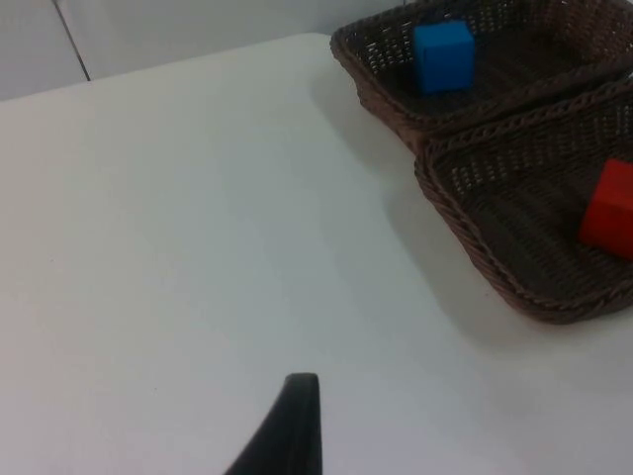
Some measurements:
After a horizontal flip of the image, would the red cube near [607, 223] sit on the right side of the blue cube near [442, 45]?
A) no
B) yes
A
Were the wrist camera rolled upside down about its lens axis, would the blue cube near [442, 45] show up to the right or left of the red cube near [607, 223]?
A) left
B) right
B
